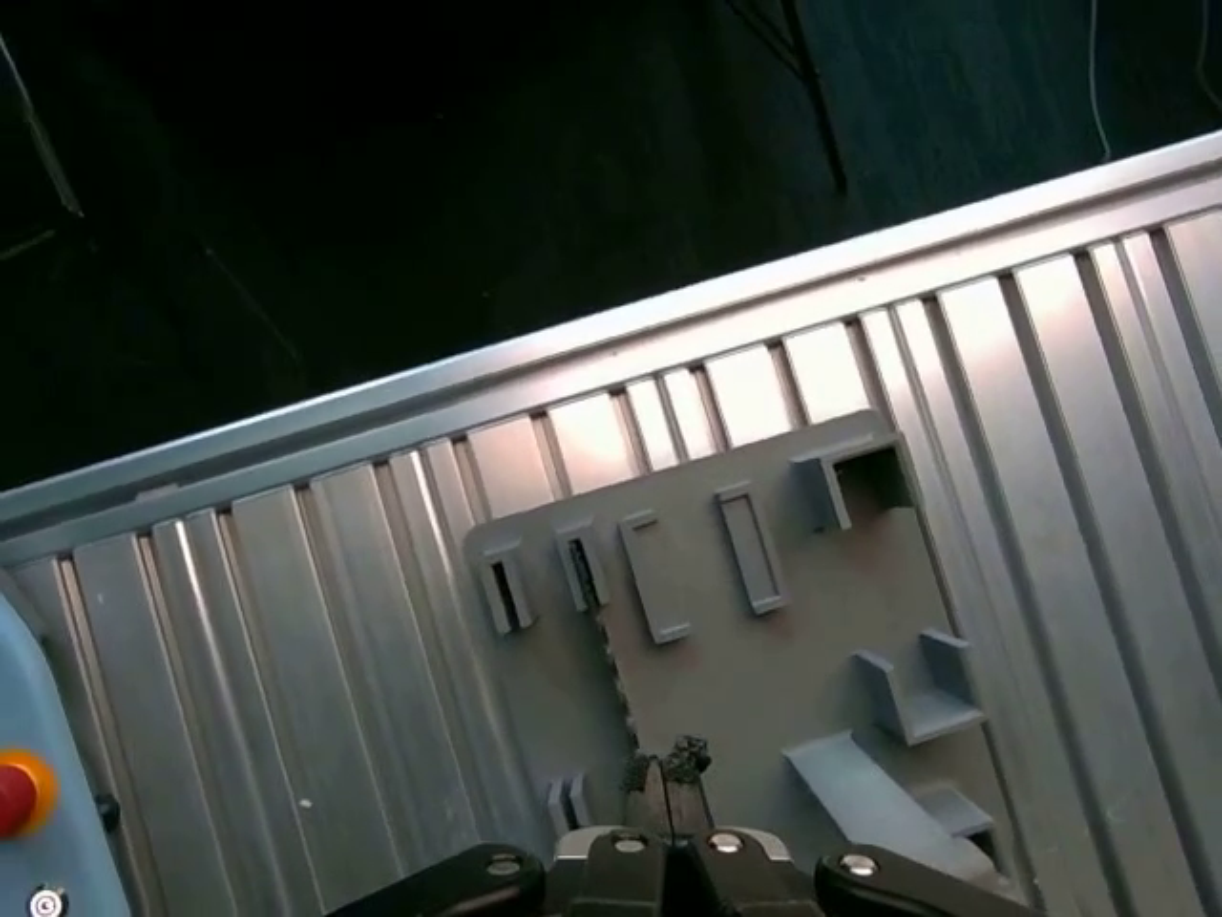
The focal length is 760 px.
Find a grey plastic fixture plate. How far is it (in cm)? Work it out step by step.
Pixel: (764, 671)
Endpoints: (528, 764), (956, 637)
Span in pixels = √((956 - 528)² + (764 - 637)²) = 446 px
True span ≈ 20.1 cm
Distance = focal length × true span / span in pixels = 760 × 20.1 / 446 = 34.3 cm
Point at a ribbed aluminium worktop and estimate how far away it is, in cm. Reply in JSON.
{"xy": [287, 631], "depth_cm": 35.7}
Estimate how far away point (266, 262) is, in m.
1.191
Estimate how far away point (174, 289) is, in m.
1.185
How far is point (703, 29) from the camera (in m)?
1.226
